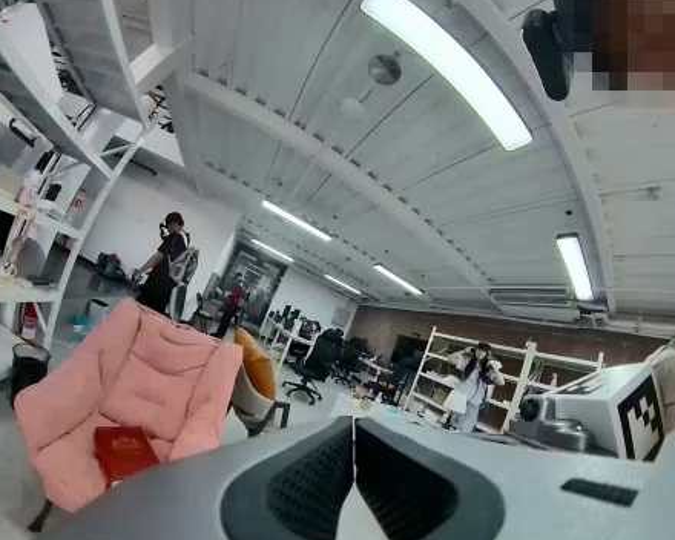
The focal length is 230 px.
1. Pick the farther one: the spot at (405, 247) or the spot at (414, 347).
It's the spot at (414, 347).
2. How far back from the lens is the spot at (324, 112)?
The camera is 204 centimetres from the spot at (324, 112).
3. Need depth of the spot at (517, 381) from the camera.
Maybe 246 centimetres.
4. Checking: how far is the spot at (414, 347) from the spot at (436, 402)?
126 centimetres
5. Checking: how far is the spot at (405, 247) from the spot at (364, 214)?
roughly 97 centimetres
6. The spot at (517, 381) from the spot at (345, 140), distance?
roughly 373 centimetres
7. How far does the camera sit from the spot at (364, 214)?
347 centimetres or so.
